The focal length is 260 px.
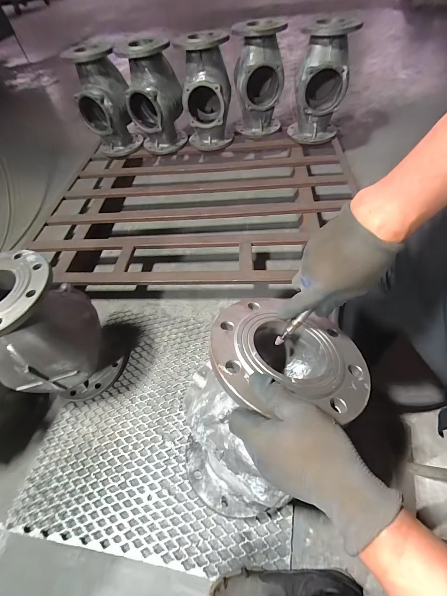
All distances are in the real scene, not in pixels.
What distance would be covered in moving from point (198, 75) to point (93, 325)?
1.06m

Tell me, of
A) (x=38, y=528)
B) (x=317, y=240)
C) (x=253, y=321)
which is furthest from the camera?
(x=38, y=528)

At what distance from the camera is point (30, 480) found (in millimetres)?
623

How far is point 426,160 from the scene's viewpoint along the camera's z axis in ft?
0.81

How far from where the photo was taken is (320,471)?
0.22 m

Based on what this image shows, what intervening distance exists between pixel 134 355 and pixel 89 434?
8.88 inches

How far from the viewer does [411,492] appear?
0.53 meters

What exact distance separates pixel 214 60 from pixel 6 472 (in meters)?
1.46

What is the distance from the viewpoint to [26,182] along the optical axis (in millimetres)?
1122

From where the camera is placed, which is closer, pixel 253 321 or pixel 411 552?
pixel 411 552

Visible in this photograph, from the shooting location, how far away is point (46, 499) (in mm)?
599

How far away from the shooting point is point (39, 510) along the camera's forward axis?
0.59 metres

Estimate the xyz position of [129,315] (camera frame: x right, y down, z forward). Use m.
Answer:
(-0.314, 0.059, 0.886)

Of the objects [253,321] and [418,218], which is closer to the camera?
[418,218]

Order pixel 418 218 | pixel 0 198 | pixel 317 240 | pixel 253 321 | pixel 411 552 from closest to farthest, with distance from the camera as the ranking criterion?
pixel 411 552 → pixel 418 218 → pixel 317 240 → pixel 253 321 → pixel 0 198

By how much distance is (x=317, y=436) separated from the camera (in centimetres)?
23.7

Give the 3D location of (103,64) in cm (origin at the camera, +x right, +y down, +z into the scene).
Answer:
(-47.2, -92.0, 104.2)

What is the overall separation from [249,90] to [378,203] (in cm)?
125.6

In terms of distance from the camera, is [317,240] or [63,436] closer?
[317,240]

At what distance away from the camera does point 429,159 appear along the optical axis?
9.70 inches

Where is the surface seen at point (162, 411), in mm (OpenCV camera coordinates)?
(-160, 298, 693)

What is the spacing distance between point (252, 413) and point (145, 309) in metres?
0.68

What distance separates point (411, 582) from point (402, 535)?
2.4 centimetres
